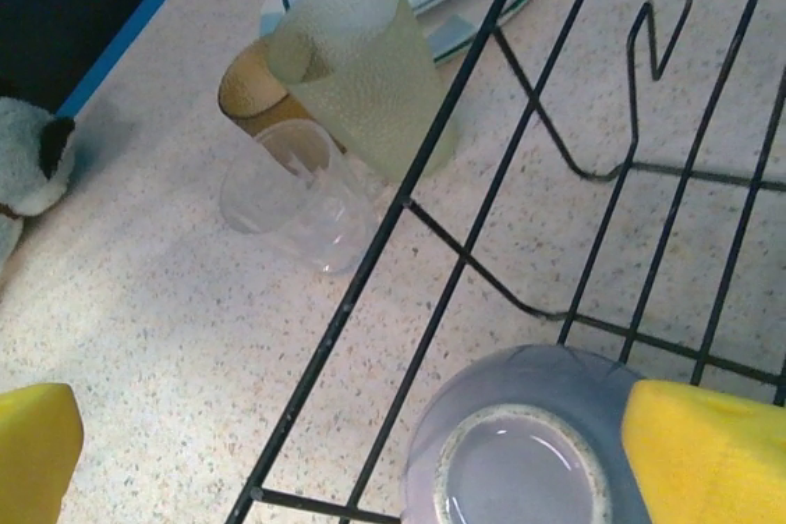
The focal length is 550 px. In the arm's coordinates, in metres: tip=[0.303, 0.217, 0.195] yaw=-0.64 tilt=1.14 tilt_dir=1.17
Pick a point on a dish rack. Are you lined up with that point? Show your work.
Dish rack: at (254, 492)
Where the gripper would land if lowered vertically: (495, 488)
Offset right in the image ≈ -0.069 m
Offset up in the image ≈ 0.000 m
Image right, in the arm's axes = (cos(yaw), sin(yaw)) = (cos(-0.64), sin(-0.64)) = (0.802, -0.597)
Image up, in the arm's axes = (-sin(yaw), cos(yaw)) = (0.597, 0.802)
Move = offset right · image right + offset up · image up = -0.069 · (0.802, -0.597) + 0.000 · (0.597, 0.802) = (-0.055, 0.041) m
Goal = tip + move = (0.303, 0.217) + (-0.055, 0.041) = (0.248, 0.258) m
Distance to move = √((-0.055)² + 0.041²) = 0.069 m
Lined up (within 0.02 m)? 0.069 ≥ 0.02, so no
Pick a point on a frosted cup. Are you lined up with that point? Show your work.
Frosted cup: at (350, 53)
Where the gripper would land if lowered vertically: (495, 488)
Offset right in the image ≈ -0.038 m
Offset up in the image ≈ 0.202 m
Image right, in the arm's axes = (cos(yaw), sin(yaw)) = (cos(-0.64), sin(-0.64)) = (0.802, -0.597)
Image up, in the arm's axes = (-sin(yaw), cos(yaw)) = (0.597, 0.802)
Move = offset right · image right + offset up · image up = -0.038 · (0.802, -0.597) + 0.202 · (0.597, 0.802) = (0.090, 0.185) m
Goal = tip + move = (0.303, 0.217) + (0.090, 0.185) = (0.393, 0.402) m
Distance to move = √(0.090² + 0.185²) = 0.206 m
Lined up (within 0.02 m)? 0.206 ≥ 0.02, so no
